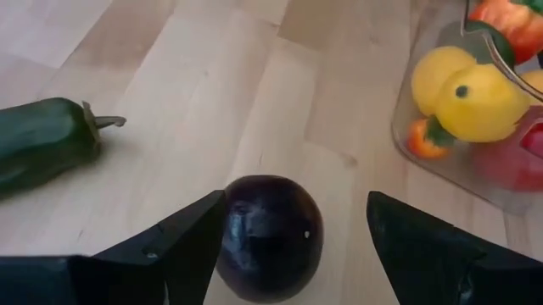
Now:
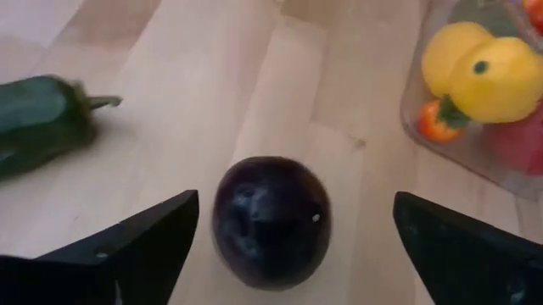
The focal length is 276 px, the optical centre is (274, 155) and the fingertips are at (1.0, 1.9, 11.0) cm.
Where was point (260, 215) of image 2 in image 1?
[255, 232]
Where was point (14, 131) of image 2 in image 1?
[26, 150]
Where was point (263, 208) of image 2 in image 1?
[257, 225]
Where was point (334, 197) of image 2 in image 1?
[326, 214]
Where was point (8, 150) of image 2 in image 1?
[18, 167]
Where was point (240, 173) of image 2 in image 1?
[237, 191]
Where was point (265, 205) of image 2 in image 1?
[259, 222]
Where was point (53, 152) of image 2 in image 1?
[60, 169]
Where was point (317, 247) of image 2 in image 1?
[308, 262]
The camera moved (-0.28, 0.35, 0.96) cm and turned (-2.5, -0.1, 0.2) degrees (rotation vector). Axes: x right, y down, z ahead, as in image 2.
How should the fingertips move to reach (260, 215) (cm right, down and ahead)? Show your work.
Same point in image 1: (255, 232)
Lens distortion: small
With the camera's turn undone = (255, 232) rotated by (2.5, 0.1, -0.2) degrees = (256, 219)
Disparity in x = 256 - 260 = -4 px, too small to triangulate
Depth by eye ≈ 12.0 cm
Right of the camera = (x - centre x) * depth / focal length = (260 - 274) * 12.0 / 276 = -0.6 cm
Down from the camera = (y - centre y) * depth / focal length = (215 - 155) * 12.0 / 276 = 2.6 cm
Offset = (right, down, depth) - fingertips = (-0.6, 2.6, 12.0) - (1.0, 1.9, 11.0) = (-1.6, 0.7, 1.0) cm
Would closing now pinch that exact spot? maybe
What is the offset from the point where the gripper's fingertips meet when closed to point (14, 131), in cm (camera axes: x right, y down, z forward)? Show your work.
Same point in image 1: (26, 150)
Lens distortion: small
With the camera's turn undone = (26, 150) rotated by (2.5, 0.1, -0.2) degrees = (26, 139)
Disparity in x = 26 - 14 = 12 px
Pixels from centre = 26 - 274 = -248 px
Depth = (focal length * move right - pixels from centre * move ahead) / disparity = (276 * (-0.28) - (-248) * 0.96) / 12 = (-77.28 - (-238.08)) / 12 = 160.8 / 12 = 13.4 cm
Right of the camera ≈ -12.8 cm
Down from the camera ≈ -1.2 cm
Offset = (right, down, depth) - fingertips = (-12.8, -1.2, 13.4) - (1.0, 1.9, 11.0) = (-13.8, -3.1, 2.4) cm
Would closing now pinch that exact spot? no
